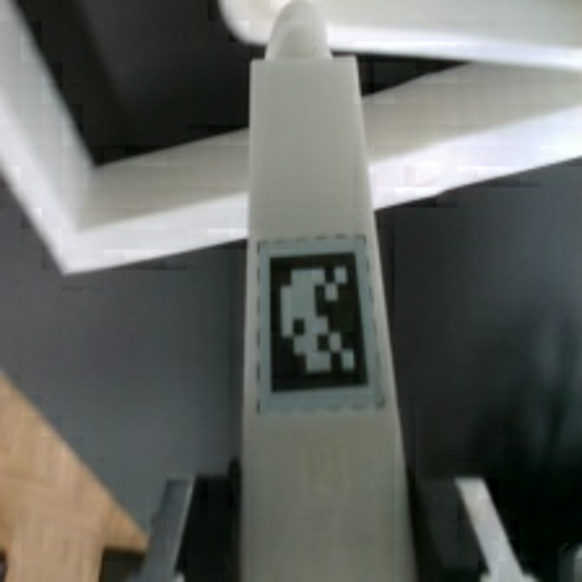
distance camera to the surface at (211, 183) (cm) = 22.7
the surface at (474, 370) z-depth (cm) = 35.7
which farther the surface at (515, 481) or the surface at (432, 258) = surface at (515, 481)
the surface at (24, 250)/the surface at (110, 372) farther from lens = surface at (110, 372)
line length the surface at (432, 258) to the surface at (110, 372) (cm) = 27.6
3D dist the surface at (9, 266) to the surface at (515, 481) (cm) = 50.3
the surface at (9, 266) depth (from camera) (cm) = 29.6
